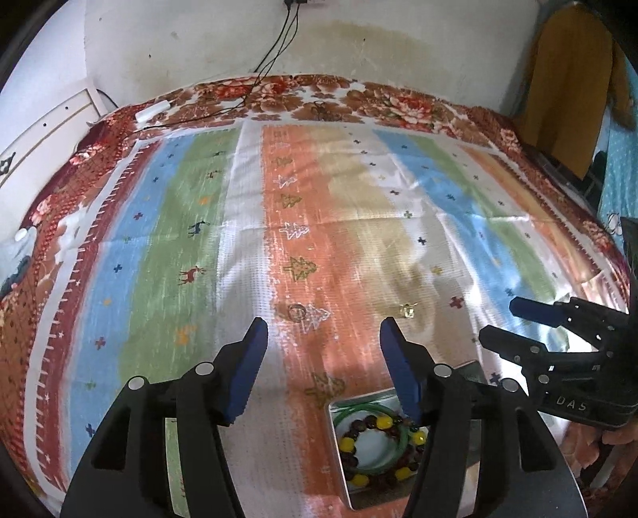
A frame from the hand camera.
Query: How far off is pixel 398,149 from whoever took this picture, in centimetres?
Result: about 57.5 cm
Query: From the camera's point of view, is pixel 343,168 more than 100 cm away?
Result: no
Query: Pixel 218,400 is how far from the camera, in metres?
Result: about 0.063 m
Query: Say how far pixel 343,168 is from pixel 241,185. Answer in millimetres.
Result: about 205 mm
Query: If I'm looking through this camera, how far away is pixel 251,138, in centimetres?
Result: about 52.7 cm
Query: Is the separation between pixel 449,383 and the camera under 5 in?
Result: yes
